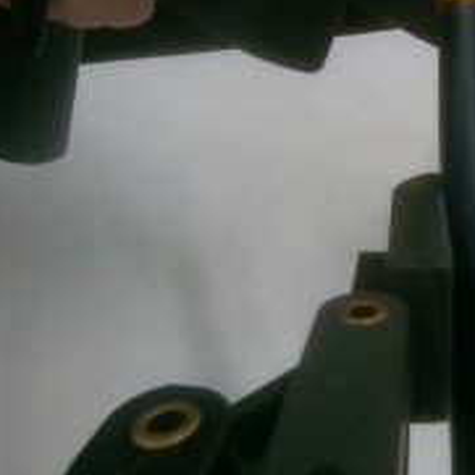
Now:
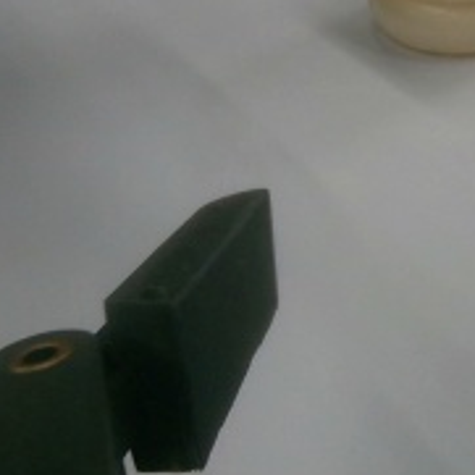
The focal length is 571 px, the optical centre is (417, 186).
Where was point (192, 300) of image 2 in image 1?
on the gripper
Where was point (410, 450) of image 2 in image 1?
out of view
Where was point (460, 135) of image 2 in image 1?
out of view
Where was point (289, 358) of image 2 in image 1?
out of view
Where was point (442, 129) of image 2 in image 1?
out of view
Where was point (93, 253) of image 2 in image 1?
hidden
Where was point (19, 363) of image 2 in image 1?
on the gripper
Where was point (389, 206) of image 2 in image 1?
out of view
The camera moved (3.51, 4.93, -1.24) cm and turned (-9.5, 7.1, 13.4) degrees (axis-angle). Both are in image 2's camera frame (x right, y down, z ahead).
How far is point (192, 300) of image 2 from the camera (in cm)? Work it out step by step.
Same point in image 1: it moves with the camera, so can't triangulate
Depth by eye ≈ 7.2 cm
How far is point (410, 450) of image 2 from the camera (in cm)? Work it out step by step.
Same point in image 1: out of view, so can't triangulate
Depth by eye ≈ 17.8 cm
